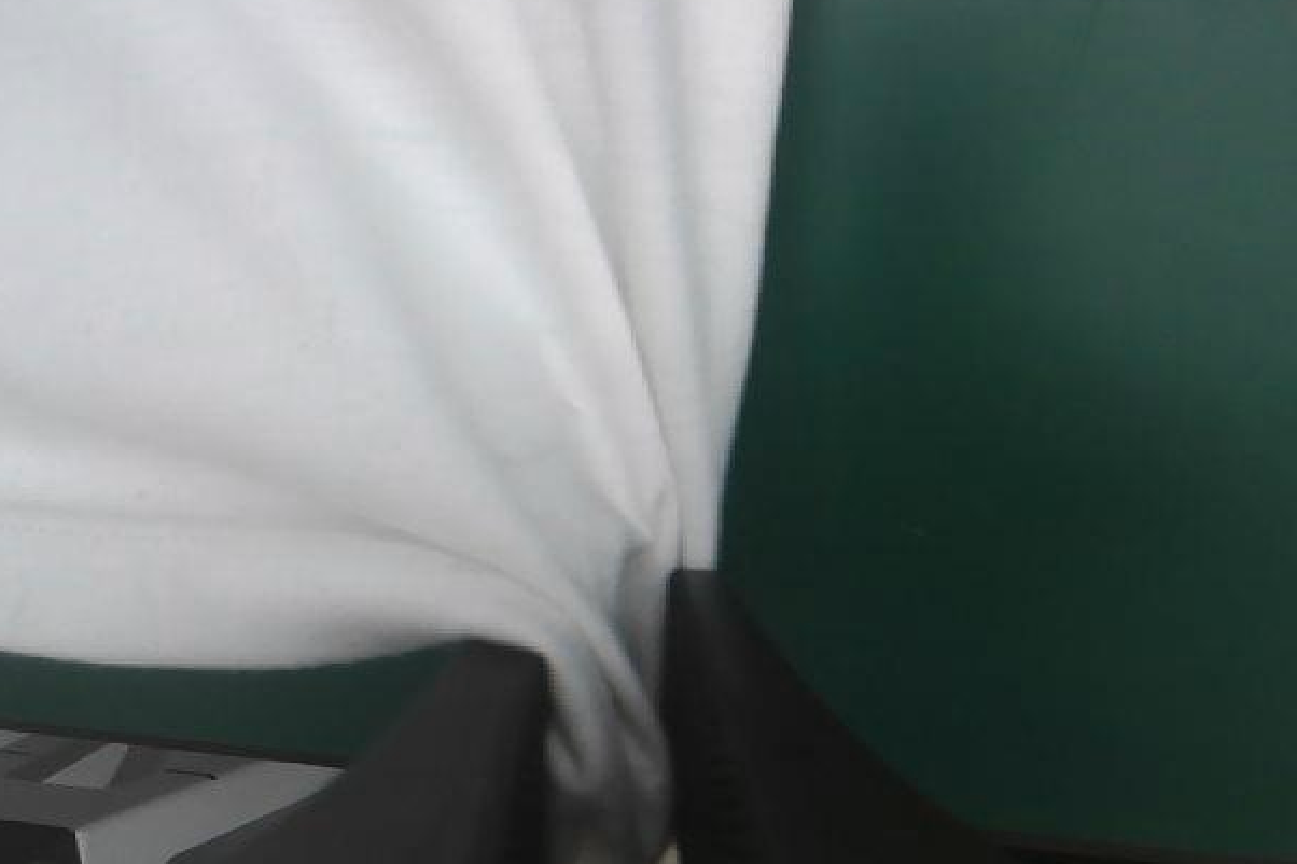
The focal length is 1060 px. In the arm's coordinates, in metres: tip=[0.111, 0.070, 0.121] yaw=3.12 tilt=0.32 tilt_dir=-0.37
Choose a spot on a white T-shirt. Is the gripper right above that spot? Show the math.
White T-shirt: at (500, 151)
Spot straight below the gripper: (699, 508)
Error right in the picture: about -0.027 m
Error up in the picture: about 0.053 m
Picture right, in the arm's axes = (cos(yaw), sin(yaw)) = (cos(3.12), sin(3.12)) = (-1.000, 0.022)
Picture up, in the arm's axes = (-sin(yaw), cos(yaw)) = (-0.022, -1.000)
Move = error right * picture right + error up * picture up = -0.027 * (-1.000, 0.022) + 0.053 * (-0.022, -1.000) = (0.026, -0.054) m
Target = tip + move = (0.111, 0.070) + (0.026, -0.054) = (0.137, 0.016) m
Distance to move = sqrt(0.026^2 + (-0.054)^2) = 0.060 m
Lined up (within 0.02 m)? 0.060 >= 0.02, so no
